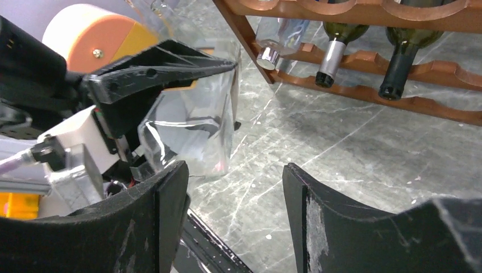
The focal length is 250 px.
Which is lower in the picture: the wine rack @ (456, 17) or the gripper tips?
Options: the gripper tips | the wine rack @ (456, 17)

the gripper tips

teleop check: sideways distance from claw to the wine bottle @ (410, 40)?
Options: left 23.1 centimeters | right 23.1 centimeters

right 23.1 centimeters

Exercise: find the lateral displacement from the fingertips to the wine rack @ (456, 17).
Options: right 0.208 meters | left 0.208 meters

right 0.208 meters

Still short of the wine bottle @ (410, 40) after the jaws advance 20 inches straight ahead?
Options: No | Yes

No

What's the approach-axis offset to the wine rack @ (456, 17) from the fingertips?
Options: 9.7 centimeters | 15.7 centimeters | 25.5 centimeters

15.7 centimeters

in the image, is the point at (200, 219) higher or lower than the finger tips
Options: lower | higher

lower

